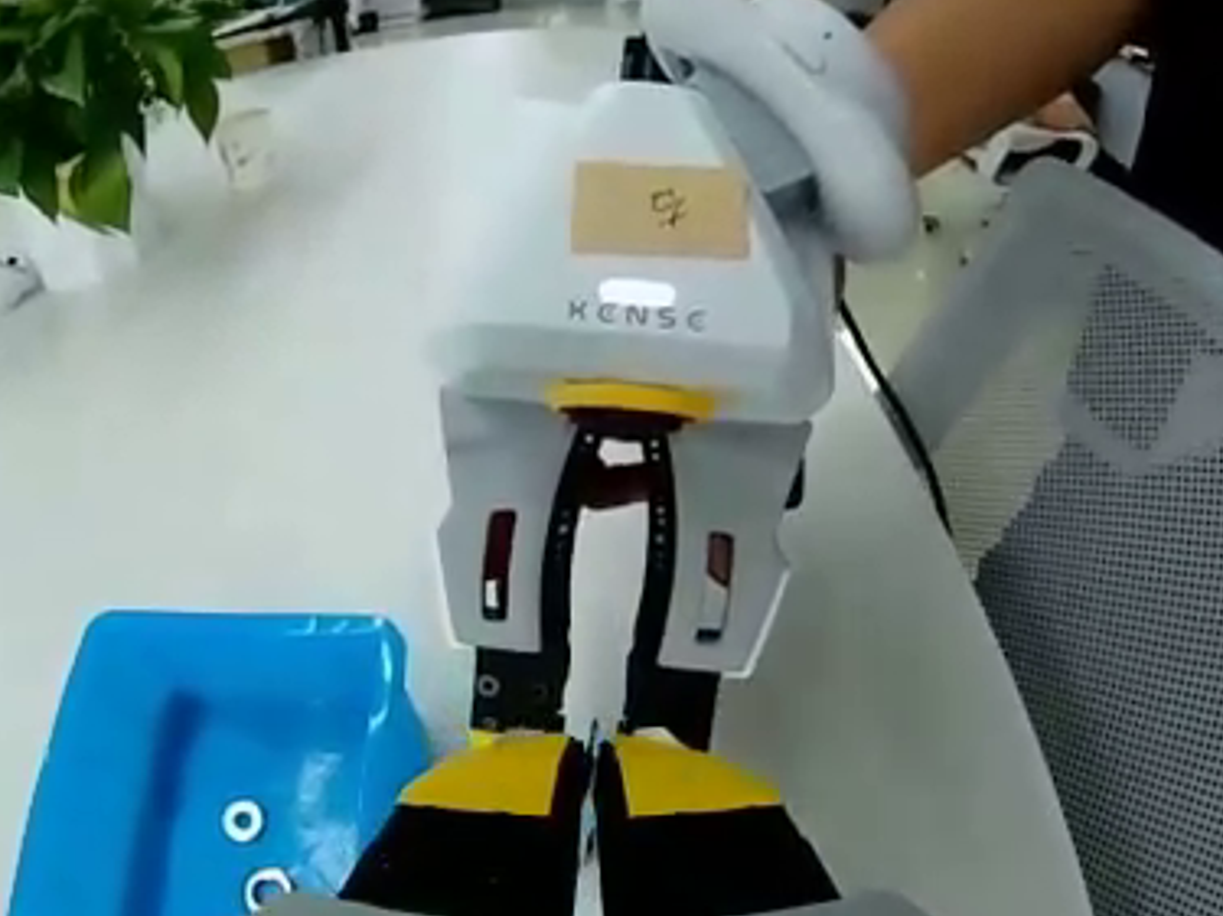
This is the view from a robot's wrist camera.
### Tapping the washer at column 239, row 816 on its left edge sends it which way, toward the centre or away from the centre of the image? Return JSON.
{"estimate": "toward the centre"}

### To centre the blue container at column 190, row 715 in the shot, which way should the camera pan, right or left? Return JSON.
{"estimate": "left"}

